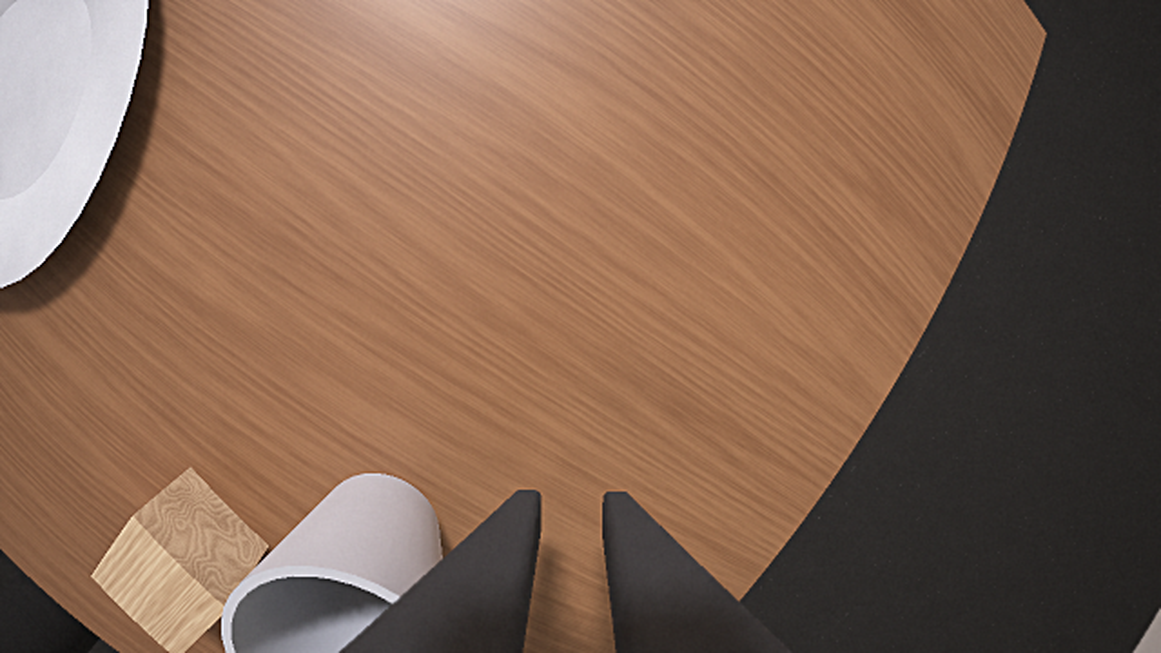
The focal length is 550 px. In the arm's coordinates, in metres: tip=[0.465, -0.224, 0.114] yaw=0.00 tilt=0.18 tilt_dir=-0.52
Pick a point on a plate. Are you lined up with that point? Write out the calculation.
Plate: at (58, 115)
Where the gripper would land: (548, 438)
Offset right in the image ~ -0.207 m
Offset up in the image ~ 0.129 m
Image right, in the arm's axes = (cos(yaw), sin(yaw)) = (cos(0.00), sin(0.00)) = (1.000, 0.000)
Image up, in the arm's axes = (-sin(yaw), cos(yaw)) = (0.000, 1.000)
Move = offset right * image right + offset up * image up = -0.207 * (1.000, 0.000) + 0.129 * (0.000, 1.000) = (-0.207, 0.129) m
Target = tip + move = (0.465, -0.224) + (-0.207, 0.129) = (0.258, -0.095) m
Distance to move = sqrt((-0.207)**2 + 0.129**2) = 0.244 m
Lined up (within 0.02 m)? 0.244 >= 0.02, so no
